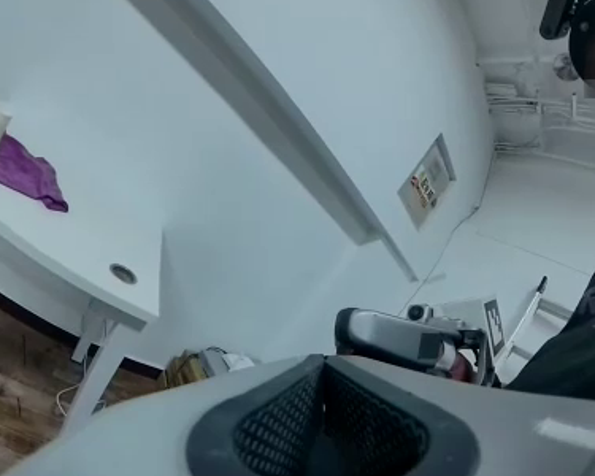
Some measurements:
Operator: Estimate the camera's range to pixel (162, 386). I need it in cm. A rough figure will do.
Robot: 99
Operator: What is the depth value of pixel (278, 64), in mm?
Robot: 770
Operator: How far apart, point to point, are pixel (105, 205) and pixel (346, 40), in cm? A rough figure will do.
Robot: 111
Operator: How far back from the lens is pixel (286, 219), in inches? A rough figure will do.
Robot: 46
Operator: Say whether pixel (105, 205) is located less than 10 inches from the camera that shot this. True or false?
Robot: False.
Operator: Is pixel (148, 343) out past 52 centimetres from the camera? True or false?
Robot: True.
